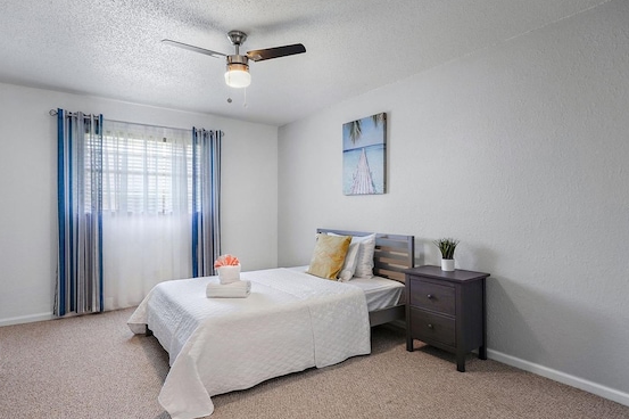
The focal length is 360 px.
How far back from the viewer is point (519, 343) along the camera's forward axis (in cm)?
286

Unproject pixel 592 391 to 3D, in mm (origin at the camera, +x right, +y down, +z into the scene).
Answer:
(1862, 1219, 2467)

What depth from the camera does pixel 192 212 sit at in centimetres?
490

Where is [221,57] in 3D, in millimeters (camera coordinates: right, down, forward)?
(-827, -1342, 3142)

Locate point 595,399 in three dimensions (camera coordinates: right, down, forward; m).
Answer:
(1.83, 1.24, 2.40)

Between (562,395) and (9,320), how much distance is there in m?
5.14

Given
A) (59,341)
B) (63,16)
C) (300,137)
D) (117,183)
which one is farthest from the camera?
(300,137)

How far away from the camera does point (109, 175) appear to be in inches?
171

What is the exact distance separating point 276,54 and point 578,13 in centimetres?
210

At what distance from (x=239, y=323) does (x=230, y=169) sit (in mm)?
3271

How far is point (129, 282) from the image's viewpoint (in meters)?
4.50

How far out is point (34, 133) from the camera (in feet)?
12.9

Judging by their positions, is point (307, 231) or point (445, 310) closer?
point (445, 310)

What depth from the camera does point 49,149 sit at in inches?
158

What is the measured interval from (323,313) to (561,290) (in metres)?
1.74

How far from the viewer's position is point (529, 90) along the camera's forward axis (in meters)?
2.79

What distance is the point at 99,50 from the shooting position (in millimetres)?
2996

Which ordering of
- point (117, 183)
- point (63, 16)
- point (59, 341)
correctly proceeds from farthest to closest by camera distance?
point (117, 183)
point (59, 341)
point (63, 16)

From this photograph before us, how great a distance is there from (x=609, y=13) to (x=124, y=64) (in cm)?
380

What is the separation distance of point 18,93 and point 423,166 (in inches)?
174

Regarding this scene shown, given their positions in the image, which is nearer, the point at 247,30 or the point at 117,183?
the point at 247,30

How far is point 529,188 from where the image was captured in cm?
279
